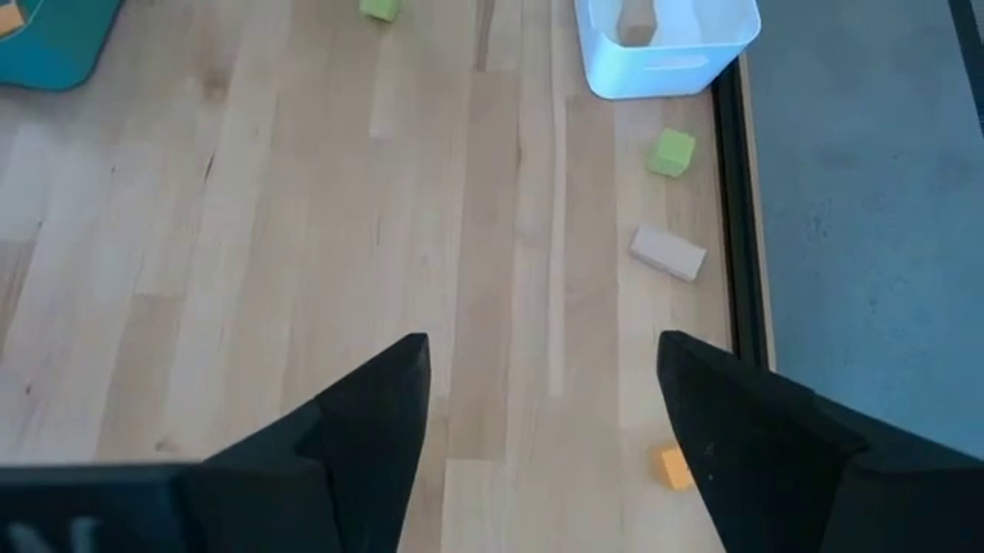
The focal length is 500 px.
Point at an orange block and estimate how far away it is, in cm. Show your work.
Position in the image: (671, 470)
Edges: (661, 448), (678, 489)
Size in pixels = sqrt((678 - 661)**2 + (489 - 448)**2) = 44 px
Actual size ~ 3.3 cm
Depth = focal length * actual size / size in pixels = 500 * 3.3 / 44 = 37.5 cm
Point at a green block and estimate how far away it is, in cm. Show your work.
Position in the image: (671, 152)
Edges: (664, 173), (678, 131)
Size in pixels = sqrt((678 - 664)**2 + (173 - 131)**2) = 44 px
Actual size ~ 4.0 cm
Depth = focal length * actual size / size in pixels = 500 * 4.0 / 44 = 45.5 cm
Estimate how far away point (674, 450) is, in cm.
39.2
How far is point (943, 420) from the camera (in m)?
1.221
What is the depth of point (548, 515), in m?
0.391
